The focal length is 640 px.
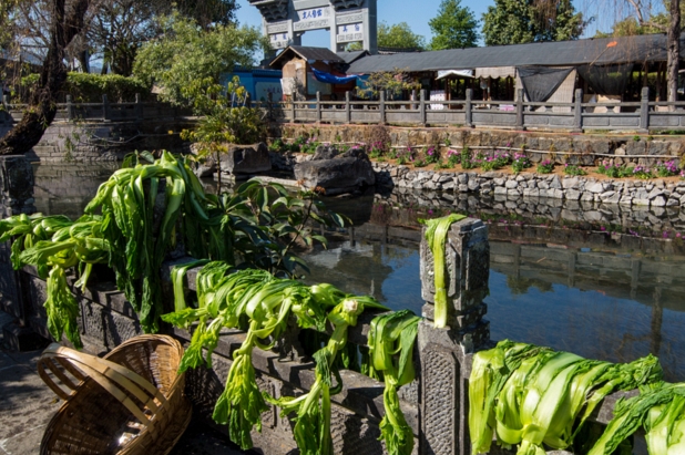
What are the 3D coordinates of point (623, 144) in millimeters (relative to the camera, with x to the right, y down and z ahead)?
(6960, -2057, 15187)

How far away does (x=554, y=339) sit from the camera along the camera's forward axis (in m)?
6.81

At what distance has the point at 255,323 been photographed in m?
2.79

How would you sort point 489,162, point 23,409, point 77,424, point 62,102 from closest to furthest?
point 77,424 < point 23,409 < point 489,162 < point 62,102

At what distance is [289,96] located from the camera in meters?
27.1

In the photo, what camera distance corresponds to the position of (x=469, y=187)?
16.6 meters

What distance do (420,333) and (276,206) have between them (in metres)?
3.11

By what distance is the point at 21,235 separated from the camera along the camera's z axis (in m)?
4.32

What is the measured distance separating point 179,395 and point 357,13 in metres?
25.1

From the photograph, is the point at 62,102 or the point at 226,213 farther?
the point at 62,102

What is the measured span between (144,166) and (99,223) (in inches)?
19.1

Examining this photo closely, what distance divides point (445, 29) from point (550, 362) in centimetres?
4395

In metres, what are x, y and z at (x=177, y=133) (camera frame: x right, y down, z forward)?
(-6.50, -3.77, 26.13)

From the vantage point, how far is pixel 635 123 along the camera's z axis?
50.8ft

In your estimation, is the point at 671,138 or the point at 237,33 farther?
the point at 237,33

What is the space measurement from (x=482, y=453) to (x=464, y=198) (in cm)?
1428

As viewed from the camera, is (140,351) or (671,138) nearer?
(140,351)

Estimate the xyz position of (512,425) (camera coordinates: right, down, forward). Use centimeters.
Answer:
(55, 64, 205)

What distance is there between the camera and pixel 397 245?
38.1ft

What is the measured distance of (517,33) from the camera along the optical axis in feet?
107

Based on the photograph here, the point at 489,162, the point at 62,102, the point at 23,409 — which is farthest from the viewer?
the point at 62,102

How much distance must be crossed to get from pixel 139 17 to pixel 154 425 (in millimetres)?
27959

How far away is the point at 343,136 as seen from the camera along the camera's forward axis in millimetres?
21206
